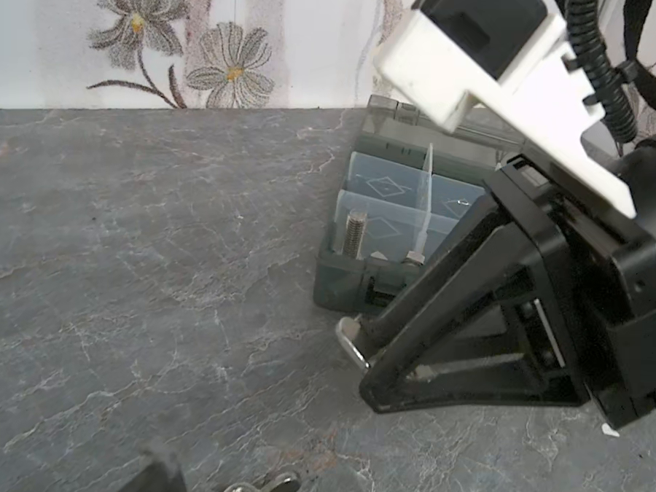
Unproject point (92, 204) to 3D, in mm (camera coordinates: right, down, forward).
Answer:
(-171, -31, 407)

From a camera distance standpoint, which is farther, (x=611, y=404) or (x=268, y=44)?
(x=268, y=44)

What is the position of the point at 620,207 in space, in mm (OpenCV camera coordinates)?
(90, -11, 136)

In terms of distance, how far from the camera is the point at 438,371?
0.578ft

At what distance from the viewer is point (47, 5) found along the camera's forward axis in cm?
49.3

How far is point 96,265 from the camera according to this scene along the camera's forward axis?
0.36 m

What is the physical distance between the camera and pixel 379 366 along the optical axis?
17.5cm

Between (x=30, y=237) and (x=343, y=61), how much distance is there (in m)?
0.41

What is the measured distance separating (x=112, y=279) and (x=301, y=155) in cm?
22.7

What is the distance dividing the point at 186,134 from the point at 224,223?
5.57 inches

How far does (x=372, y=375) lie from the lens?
17.7cm

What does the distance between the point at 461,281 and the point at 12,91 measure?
0.52 meters

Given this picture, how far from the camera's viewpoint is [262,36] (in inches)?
23.05

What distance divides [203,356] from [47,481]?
0.09 meters

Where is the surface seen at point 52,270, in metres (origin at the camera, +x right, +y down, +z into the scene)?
(-0.169, 0.012, 0.352)

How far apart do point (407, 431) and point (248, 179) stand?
266mm

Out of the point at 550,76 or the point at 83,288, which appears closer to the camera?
the point at 550,76

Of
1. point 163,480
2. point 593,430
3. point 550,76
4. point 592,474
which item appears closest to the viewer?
point 163,480

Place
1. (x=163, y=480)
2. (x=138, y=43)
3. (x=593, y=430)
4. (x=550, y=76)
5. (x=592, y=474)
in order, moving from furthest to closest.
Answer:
1. (x=138, y=43)
2. (x=593, y=430)
3. (x=592, y=474)
4. (x=550, y=76)
5. (x=163, y=480)

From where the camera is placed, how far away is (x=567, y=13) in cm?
13.3

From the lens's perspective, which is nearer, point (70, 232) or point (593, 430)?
point (593, 430)

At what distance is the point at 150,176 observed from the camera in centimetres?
44.7

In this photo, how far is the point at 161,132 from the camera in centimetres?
50.6
